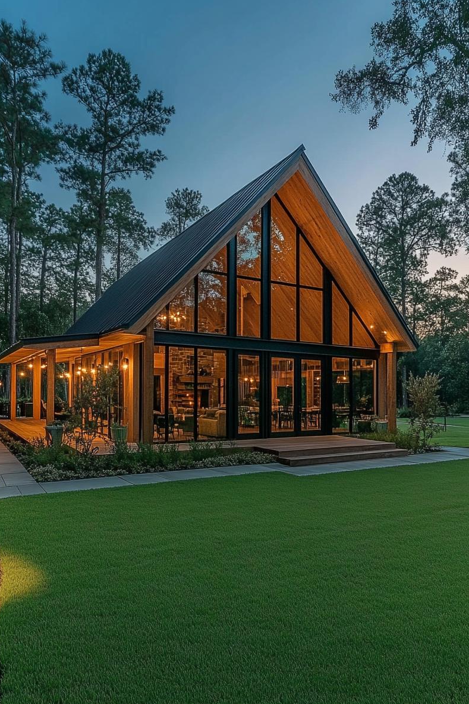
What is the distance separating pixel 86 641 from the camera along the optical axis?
9.29 feet

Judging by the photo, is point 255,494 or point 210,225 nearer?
point 255,494

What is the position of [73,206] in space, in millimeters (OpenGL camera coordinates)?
(-9300, 8360, -26640)

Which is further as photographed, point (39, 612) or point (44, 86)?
point (44, 86)

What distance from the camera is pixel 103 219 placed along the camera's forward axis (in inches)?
987

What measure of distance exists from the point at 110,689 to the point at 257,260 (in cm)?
1230

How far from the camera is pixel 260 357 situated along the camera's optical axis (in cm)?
1344

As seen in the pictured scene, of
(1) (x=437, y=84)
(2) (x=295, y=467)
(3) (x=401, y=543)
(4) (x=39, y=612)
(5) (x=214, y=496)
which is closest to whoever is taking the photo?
(4) (x=39, y=612)

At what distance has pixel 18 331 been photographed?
27880mm

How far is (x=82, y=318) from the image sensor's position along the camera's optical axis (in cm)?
2040

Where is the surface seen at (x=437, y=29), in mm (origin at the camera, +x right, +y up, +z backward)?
(5672, 8987, -13133)

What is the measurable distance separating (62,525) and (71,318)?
32292mm

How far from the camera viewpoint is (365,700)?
2289 mm

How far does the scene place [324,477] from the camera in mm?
8858

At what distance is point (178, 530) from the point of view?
5.17 m

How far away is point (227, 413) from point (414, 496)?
6.34 meters

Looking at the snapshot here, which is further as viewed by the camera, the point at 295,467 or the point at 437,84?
the point at 437,84

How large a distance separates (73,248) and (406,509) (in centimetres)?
3307

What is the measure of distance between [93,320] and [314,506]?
1315 centimetres

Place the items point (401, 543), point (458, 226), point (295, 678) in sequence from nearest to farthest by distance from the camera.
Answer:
point (295, 678) → point (401, 543) → point (458, 226)

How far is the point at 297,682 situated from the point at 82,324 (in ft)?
59.1

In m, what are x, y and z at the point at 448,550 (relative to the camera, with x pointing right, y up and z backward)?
(2.17, -2.02, -4.57)

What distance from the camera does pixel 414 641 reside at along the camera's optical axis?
9.40ft
